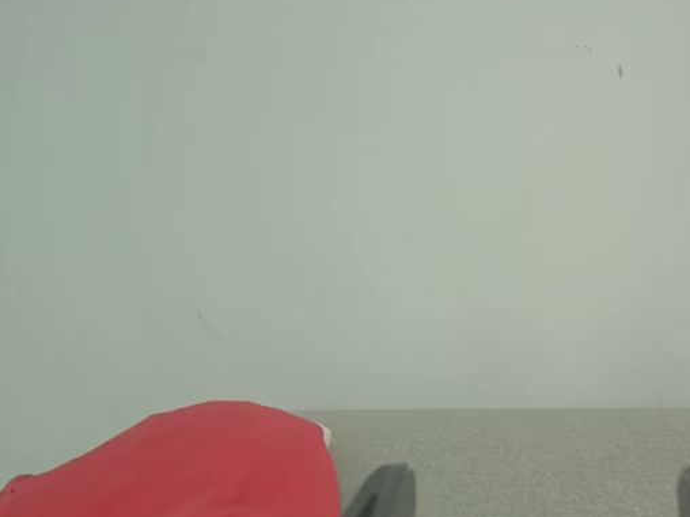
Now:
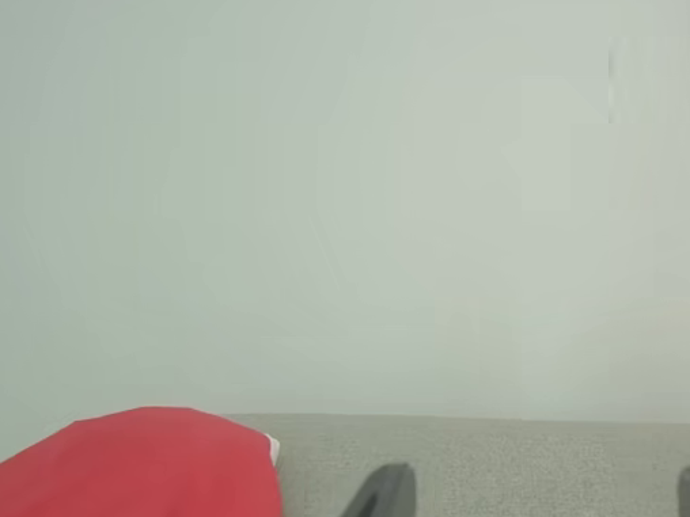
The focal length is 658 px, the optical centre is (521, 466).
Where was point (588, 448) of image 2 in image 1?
[612, 428]
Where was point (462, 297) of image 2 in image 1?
[488, 297]
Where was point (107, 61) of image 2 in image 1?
[156, 90]
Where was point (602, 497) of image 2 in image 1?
[627, 469]
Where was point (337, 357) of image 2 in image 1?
[372, 357]
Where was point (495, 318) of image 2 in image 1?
[519, 315]
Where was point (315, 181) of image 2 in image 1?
[349, 193]
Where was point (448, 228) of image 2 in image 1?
[473, 232]
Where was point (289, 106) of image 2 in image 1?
[324, 124]
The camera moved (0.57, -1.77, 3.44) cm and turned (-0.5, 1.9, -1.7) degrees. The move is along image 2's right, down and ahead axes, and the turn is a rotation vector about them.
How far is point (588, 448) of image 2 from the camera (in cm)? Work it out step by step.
In image 1: (612, 428)
Lens distortion: small
Without the rotation = (612, 428) rotated by (0.5, -1.9, 1.7) degrees = (591, 425)
Shift in y = 425 - 448 = -23 px
Pixels from centre = 425 - 466 = -41 px
Depth = (focal length · move down - pixels from centre · move ahead) / shift = (658 · (-1.77) - (-41) · 3.44) / (-23) = (-1164.66 - (-141.04)) / (-23) = -1023.62 / (-23) = 44.5 cm
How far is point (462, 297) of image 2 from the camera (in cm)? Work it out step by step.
In image 1: (488, 297)
Lens distortion: small
Without the rotation = (488, 297) rotated by (0.5, -1.9, 1.7) degrees = (471, 289)
Shift in x = 471 - 462 = 9 px, too small to triangulate
Depth by eye ≈ 61.3 cm
